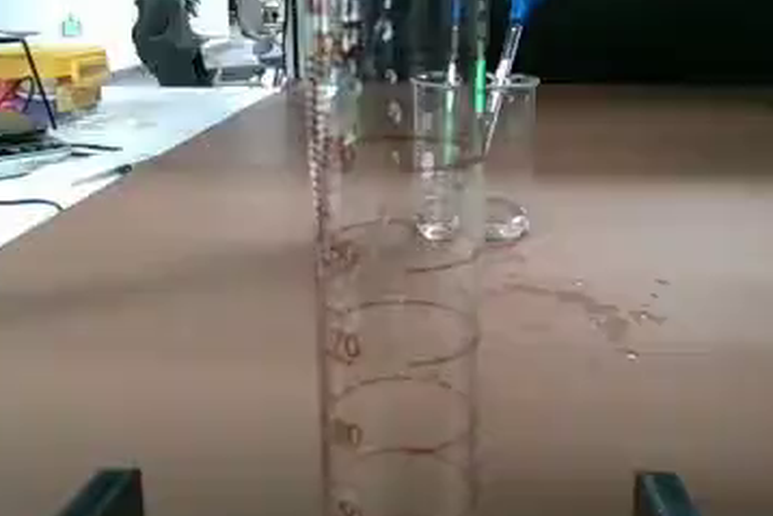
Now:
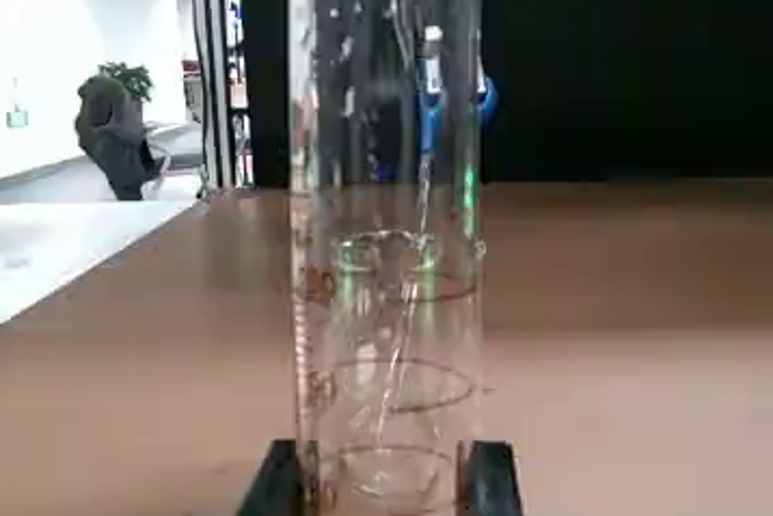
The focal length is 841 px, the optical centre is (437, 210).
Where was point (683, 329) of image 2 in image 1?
[683, 175]
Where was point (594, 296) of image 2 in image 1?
[617, 155]
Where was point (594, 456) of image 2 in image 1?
[609, 232]
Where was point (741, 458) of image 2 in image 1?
[711, 237]
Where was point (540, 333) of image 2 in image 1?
[573, 173]
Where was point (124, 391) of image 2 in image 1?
[268, 193]
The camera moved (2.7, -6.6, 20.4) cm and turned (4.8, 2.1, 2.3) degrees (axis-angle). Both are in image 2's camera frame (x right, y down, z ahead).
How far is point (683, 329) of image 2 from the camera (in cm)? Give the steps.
Same point in image 1: (683, 175)
Lens distortion: small
With the camera's turn undone = (683, 175) rotated by (-4.8, -2.1, -2.3) degrees = (650, 236)
Parallax in y = 236 - 329 = -93 px
Pixels from centre = 236 - 210 = 26 px
Depth = (focal length * move down - pixels from centre * move ahead) / parallax = (841 * (-6.6) - 26 * 20.4) / (-93) = (-5550.6 - 530.4) / (-93) = -6081 / (-93) = 65.4 cm
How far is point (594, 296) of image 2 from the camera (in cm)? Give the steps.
Same point in image 1: (617, 155)
Lens distortion: small
With the camera's turn undone = (617, 155) rotated by (-4.8, -2.1, -2.3) degrees = (584, 219)
Parallax in y = 219 - 296 = -77 px
Pixels from centre = 219 - 210 = 9 px
Depth = (focal length * move down - pixels from centre * move ahead) / parallax = (841 * (-6.6) - 9 * 20.4) / (-77) = (-5550.6 - 183.6) / (-77) = -5734.2 / (-77) = 74.5 cm
